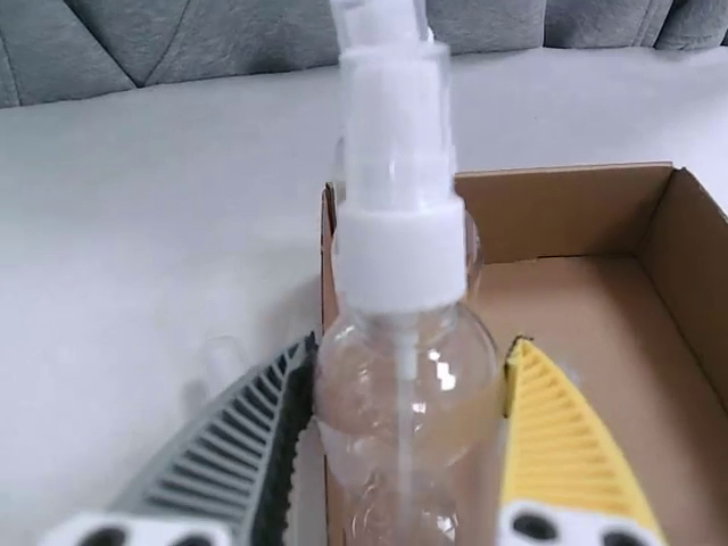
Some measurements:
In this image, the depth of the surface at <173, 238> is roughly 33cm.
The camera is separated from the surface at <678, 22> by 46cm.
Measured point to point, the surface at <503, 341> and the surface at <678, 22> are 39cm apart.
In the depth comparison of the surface at <503, 341> and the surface at <271, 188>, the closer one is the surface at <503, 341>.
Taking the surface at <636, 276> as the reference, the surface at <38, 46> is farther away by 10cm.
The camera is separated from the surface at <200, 173> by 39cm.
